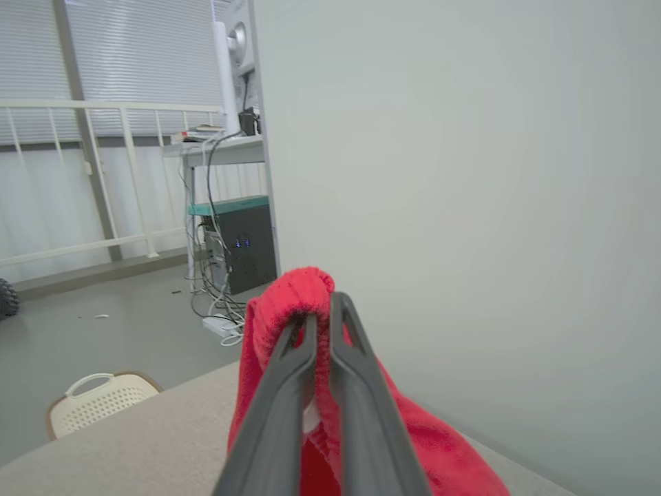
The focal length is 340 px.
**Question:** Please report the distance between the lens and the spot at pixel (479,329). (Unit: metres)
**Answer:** Approximately 0.58m

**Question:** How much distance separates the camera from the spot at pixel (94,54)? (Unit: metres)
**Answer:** Approximately 1.41m

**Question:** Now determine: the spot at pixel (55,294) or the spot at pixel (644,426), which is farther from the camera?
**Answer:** The spot at pixel (55,294)

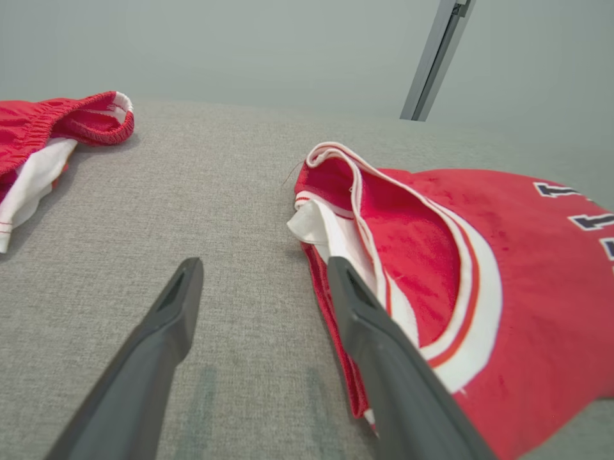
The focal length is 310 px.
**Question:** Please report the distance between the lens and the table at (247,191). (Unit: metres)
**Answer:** Approximately 0.23m

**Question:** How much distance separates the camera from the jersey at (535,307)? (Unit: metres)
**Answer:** Approximately 0.15m

